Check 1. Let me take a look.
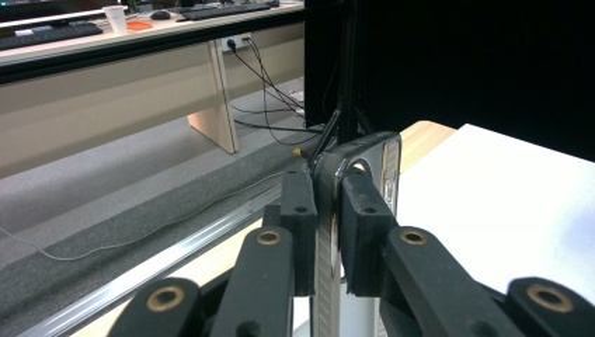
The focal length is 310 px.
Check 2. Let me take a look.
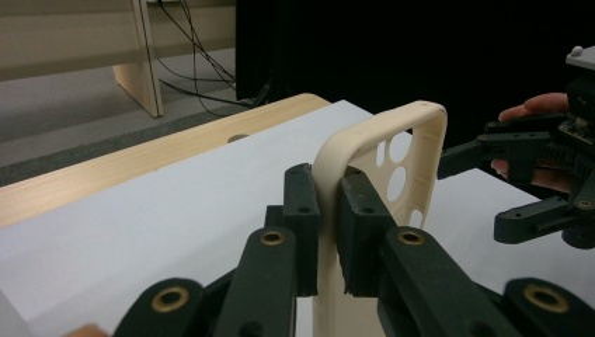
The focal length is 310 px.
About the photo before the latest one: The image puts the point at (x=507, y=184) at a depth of 48.5 centimeters.
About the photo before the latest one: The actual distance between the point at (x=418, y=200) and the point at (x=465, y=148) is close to 19.0 centimeters.
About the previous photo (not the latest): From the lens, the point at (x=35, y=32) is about 129.3 centimeters away.
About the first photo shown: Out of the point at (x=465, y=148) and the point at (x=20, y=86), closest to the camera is the point at (x=465, y=148).
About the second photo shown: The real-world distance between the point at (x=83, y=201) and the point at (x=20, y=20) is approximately 130.9 centimeters.
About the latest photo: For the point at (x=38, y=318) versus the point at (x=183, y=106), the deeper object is the point at (x=183, y=106).
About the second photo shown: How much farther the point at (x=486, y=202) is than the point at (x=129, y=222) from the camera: 9.8 centimeters.
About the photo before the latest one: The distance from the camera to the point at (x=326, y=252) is 9.8 centimeters.
